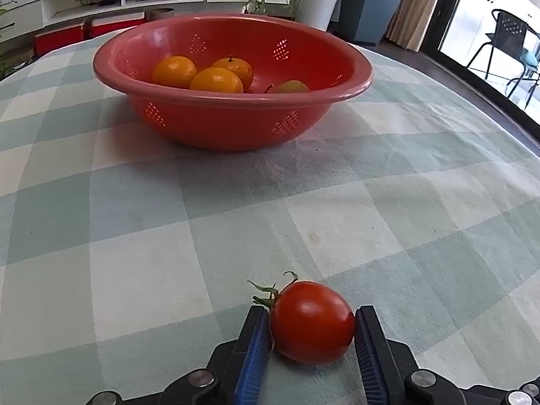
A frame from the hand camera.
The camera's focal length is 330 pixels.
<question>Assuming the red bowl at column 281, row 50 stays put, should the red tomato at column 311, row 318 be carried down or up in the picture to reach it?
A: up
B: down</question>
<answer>A</answer>
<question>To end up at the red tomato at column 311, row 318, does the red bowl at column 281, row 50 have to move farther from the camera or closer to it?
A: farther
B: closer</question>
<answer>B</answer>
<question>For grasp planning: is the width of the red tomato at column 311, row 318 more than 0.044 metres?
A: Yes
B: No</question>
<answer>B</answer>
